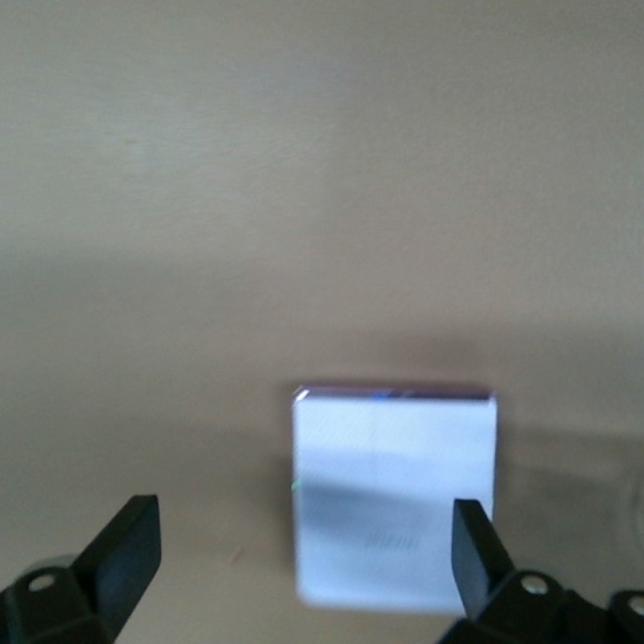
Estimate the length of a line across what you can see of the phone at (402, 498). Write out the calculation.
Real span ≈ 7.5 cm
Opposite edges: (293, 497), (493, 500)
Span in the image = sqrt((493 - 293)^2 + (500 - 497)^2) = 200 px
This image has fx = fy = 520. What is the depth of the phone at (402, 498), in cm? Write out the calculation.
Distance from the camera = focal length * real span / span in the image = 520 * 7.5 / 200 = 19.5 cm
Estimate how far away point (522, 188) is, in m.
0.186
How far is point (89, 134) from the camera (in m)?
0.205
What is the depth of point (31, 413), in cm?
22.8
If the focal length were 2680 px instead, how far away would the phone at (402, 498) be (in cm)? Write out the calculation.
Distance from the camera = focal length * real span / span in the image = 2680 * 7.5 / 200 = 100.5 cm
